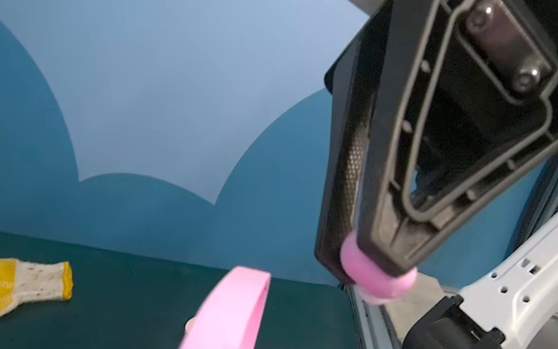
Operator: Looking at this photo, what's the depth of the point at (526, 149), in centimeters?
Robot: Approximately 10.6 centimeters.
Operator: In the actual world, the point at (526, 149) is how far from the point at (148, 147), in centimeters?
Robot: Approximately 56.0 centimeters.
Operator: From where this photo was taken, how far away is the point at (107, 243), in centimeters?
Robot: Approximately 64.0 centimeters.
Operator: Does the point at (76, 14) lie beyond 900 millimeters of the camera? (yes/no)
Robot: No.
